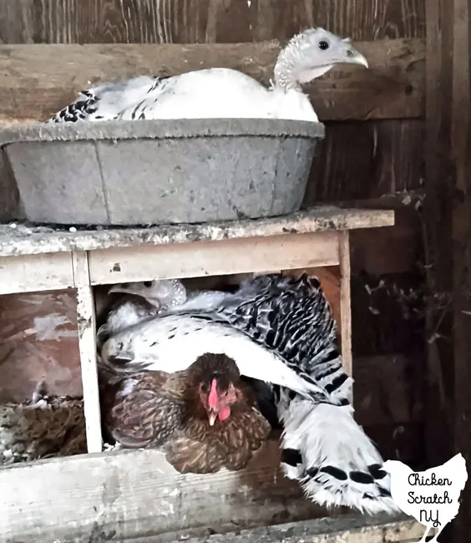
### How wide must the gripper open to fit around the weathered wood plank near (215,257) in centimetres?
~4 cm

### Compute the norm of the vector from the weathered wood plank near (215,257) to the barred black and white turkey near (219,88). (in centimetres)
~22 cm

### What's the depth to the weathered wood plank near (215,257) in centimetres?
~127 cm

### How long is the weathered wood plank near (215,257) physically in centimetres?
~32 cm

